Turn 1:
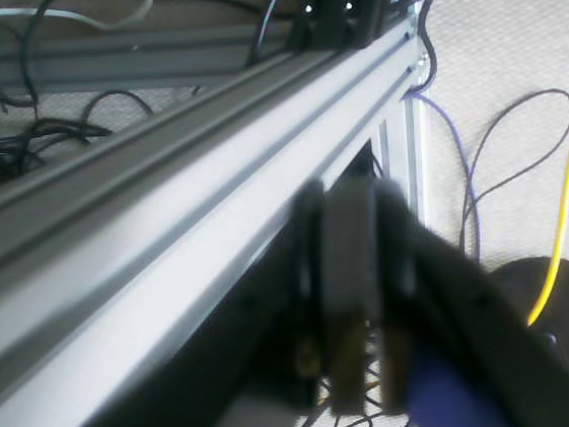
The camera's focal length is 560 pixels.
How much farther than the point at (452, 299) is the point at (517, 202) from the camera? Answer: About 57.6 cm.
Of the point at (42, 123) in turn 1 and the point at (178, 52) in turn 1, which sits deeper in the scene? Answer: The point at (42, 123) in turn 1.
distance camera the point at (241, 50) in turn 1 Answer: About 70.1 cm.
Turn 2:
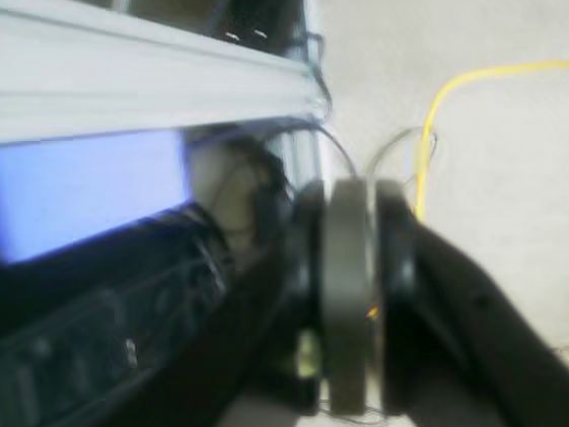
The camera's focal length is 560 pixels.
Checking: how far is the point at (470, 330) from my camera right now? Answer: About 7.4 cm.
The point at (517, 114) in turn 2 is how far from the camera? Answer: About 76.8 cm.
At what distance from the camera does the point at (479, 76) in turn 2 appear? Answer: About 77.0 cm.
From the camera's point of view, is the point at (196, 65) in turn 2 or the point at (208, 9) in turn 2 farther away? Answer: The point at (208, 9) in turn 2.
